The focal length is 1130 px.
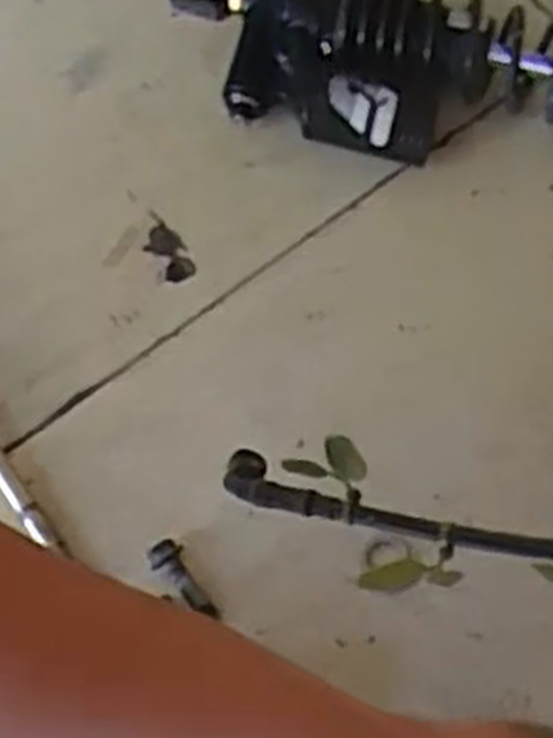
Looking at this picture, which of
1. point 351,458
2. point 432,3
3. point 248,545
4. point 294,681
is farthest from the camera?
point 432,3

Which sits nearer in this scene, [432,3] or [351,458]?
[351,458]

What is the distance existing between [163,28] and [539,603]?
15.94 inches

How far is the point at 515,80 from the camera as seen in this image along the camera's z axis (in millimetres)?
677

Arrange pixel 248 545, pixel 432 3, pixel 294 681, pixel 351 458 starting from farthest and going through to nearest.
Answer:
1. pixel 432 3
2. pixel 248 545
3. pixel 351 458
4. pixel 294 681

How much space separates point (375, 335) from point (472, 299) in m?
0.06

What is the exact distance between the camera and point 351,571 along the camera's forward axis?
0.59 m

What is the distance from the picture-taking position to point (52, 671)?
31.7cm

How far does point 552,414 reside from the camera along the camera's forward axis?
61.3 cm

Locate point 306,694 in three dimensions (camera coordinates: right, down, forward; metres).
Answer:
(0.009, 0.093, 0.322)

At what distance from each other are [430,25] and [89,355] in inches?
10.73

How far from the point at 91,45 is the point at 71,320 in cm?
18.4

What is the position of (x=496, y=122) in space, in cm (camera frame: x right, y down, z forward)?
(13.4, -15.0, 68.3)

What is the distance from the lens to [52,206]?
27.01 inches

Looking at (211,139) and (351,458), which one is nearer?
(351,458)

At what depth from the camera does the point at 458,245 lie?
25.80 inches

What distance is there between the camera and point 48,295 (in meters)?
0.66

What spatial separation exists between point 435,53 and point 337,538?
29.0cm

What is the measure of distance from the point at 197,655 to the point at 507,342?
36.0 centimetres

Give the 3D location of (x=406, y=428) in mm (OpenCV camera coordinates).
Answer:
(71, 32, 613)

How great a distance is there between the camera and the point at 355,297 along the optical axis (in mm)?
643

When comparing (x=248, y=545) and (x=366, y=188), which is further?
(x=366, y=188)

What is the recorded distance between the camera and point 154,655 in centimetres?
32.2
